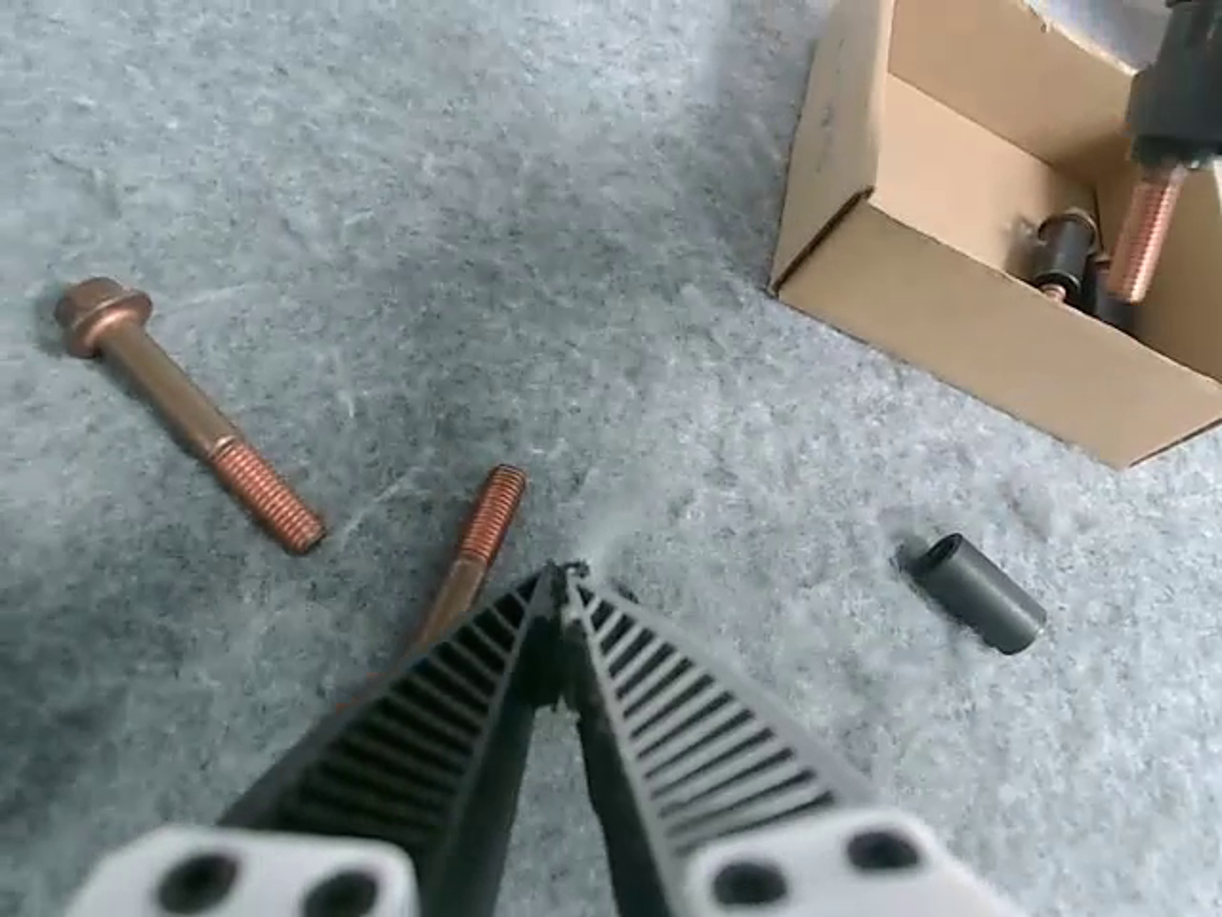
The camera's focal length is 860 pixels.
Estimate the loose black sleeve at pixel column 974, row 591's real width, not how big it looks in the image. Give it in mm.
To fit around the loose black sleeve at pixel column 974, row 591, the fingers should spread 18 millimetres.
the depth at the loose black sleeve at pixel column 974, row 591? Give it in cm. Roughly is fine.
The estimated depth of the loose black sleeve at pixel column 974, row 591 from the camera is 24 centimetres.
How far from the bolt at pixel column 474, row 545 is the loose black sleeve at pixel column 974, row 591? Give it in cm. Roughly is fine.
The real-world distance between the loose black sleeve at pixel column 974, row 591 and the bolt at pixel column 474, row 545 is approximately 14 centimetres.
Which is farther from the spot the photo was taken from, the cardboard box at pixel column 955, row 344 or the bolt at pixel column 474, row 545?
Measured from the camera, the farther of the cardboard box at pixel column 955, row 344 and the bolt at pixel column 474, row 545 is the cardboard box.
